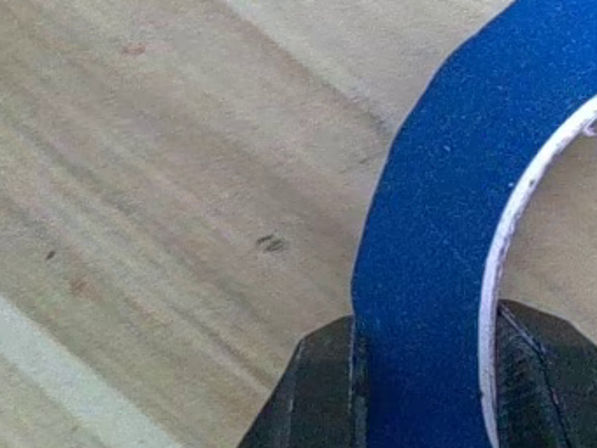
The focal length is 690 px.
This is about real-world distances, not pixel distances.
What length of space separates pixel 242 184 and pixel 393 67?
0.101 feet

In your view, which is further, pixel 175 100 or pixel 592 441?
pixel 175 100

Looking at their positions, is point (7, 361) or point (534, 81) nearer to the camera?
point (534, 81)

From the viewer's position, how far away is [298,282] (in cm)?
11.1

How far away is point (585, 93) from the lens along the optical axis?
94mm

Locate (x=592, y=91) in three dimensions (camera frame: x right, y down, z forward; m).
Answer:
(0.041, -0.018, 0.094)

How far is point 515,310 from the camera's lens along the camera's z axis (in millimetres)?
93

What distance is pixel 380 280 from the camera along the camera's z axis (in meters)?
0.097

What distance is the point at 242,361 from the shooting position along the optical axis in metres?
0.112

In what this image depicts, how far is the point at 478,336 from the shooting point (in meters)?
0.093

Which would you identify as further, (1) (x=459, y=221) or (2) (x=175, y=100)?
(2) (x=175, y=100)

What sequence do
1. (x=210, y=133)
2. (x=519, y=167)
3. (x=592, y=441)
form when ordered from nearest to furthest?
1. (x=592, y=441)
2. (x=519, y=167)
3. (x=210, y=133)

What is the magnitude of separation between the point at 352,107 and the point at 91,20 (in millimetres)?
45

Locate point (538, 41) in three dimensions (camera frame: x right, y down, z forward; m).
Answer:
(0.034, -0.026, 0.096)

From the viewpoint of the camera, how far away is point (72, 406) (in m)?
0.115

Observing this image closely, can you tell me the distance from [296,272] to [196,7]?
4.6cm

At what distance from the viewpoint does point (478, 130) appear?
96 mm

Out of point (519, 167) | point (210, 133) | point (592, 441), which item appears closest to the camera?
point (592, 441)

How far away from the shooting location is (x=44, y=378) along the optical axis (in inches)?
4.63

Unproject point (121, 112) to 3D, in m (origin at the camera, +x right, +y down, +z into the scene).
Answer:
(-0.029, -0.018, 0.117)

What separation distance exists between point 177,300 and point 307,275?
0.022 meters
